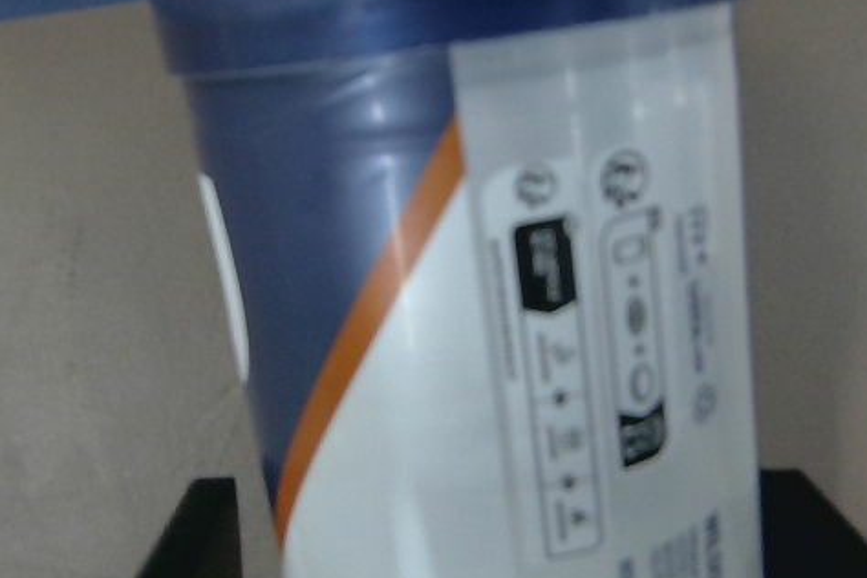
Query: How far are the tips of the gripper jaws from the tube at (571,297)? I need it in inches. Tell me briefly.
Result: 3.4 inches, roughly.
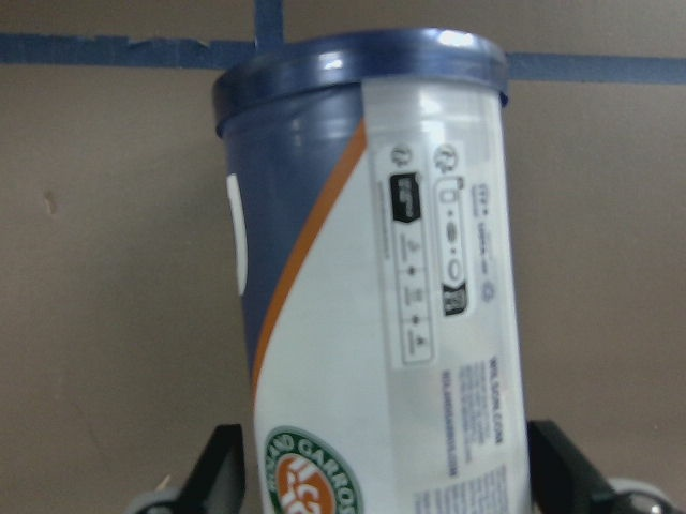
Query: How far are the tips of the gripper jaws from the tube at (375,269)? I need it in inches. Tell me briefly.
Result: 3.2 inches, roughly.
